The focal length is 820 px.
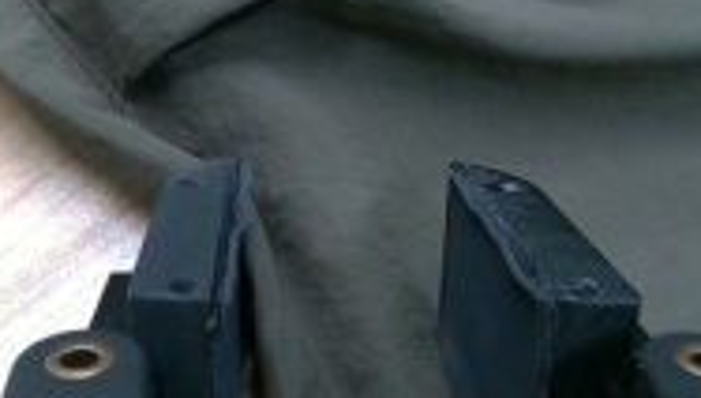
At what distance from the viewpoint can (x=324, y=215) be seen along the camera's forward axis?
103mm

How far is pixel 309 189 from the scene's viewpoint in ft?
0.346

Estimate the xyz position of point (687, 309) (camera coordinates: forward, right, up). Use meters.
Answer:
(0.111, 0.044, -0.014)

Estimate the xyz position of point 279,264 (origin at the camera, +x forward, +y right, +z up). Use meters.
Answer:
(0.100, -0.009, -0.008)

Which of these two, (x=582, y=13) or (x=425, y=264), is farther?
(x=582, y=13)

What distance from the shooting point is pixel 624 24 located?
135mm

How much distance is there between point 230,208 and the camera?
0.290 ft

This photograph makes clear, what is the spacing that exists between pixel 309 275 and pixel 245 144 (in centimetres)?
2.2

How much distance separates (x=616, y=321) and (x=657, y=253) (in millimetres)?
48

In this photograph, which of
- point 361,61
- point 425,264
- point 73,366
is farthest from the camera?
point 361,61

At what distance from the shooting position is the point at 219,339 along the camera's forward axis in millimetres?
73

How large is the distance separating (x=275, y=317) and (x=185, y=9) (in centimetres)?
4.6

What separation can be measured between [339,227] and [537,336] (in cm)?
3.4

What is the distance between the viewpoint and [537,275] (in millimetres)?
77

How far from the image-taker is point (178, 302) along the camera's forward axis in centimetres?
7.0

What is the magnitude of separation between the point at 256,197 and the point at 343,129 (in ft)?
0.060

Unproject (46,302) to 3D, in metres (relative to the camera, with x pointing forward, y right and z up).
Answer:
(0.109, -0.042, -0.014)

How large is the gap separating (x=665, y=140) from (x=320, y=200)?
5.8 centimetres

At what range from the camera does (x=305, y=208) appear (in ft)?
0.340

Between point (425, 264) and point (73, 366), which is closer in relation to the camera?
point (73, 366)

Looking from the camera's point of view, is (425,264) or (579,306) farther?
(425,264)

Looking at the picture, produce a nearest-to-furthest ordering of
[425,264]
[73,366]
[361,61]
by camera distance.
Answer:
[73,366], [425,264], [361,61]

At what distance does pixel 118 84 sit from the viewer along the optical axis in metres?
0.110
